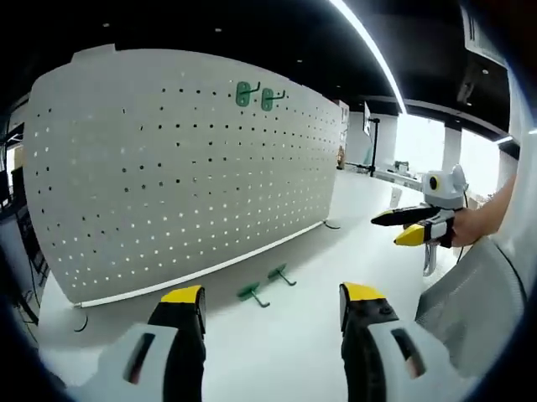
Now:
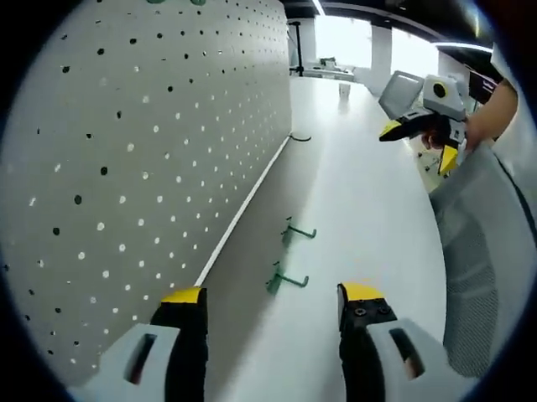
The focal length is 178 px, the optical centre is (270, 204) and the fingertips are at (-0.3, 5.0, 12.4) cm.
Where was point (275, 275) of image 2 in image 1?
[249, 290]
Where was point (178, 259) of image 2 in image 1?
[185, 250]
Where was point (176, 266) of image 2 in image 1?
[181, 254]
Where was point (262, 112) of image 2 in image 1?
[298, 193]
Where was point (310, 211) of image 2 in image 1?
[302, 270]
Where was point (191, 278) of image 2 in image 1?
[186, 268]
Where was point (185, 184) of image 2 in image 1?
[212, 213]
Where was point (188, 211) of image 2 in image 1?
[207, 229]
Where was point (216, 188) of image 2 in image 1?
[233, 229]
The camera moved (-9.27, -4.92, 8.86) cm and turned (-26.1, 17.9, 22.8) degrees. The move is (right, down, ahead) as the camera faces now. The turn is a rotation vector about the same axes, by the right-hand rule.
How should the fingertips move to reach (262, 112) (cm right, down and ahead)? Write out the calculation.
In image 1: (298, 193)
Lens distortion: small
With the camera's turn undone = (298, 193) rotated by (26.1, -17.9, -22.8) degrees = (217, 104)
Shift in x = 217 − 262 = -45 px
Pixels from centre = 217 − 270 = -53 px
Depth = (focal length × move right − pixels from centre × move ahead) / shift = (178 × (-9.27) − (-53) × 8.86) / (-45) = (-1650.06 − (-469.58)) / (-45) = -1180.48 / (-45) = 26.2 cm
Right of the camera ≈ -1.4 cm
Down from the camera ≈ -15.0 cm
From the fingertips = (right, down, depth) − fingertips = (-1.4, -15.0, 26.2) − (-0.3, 5.0, 12.4) = (-1.1, -20.0, 13.8) cm
Between the fingers? no
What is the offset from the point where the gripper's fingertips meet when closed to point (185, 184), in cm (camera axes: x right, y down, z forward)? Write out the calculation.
In image 1: (212, 213)
Lens distortion: too large to triangulate
Estimated depth ≈ 15.2 cm
Right of the camera ≈ -8.0 cm
Down from the camera ≈ -1.9 cm
From the fingertips = (right, down, depth) − fingertips = (-8.0, -1.9, 15.2) − (-0.3, 5.0, 12.4) = (-7.7, -6.9, 2.8) cm
Between the fingers? no
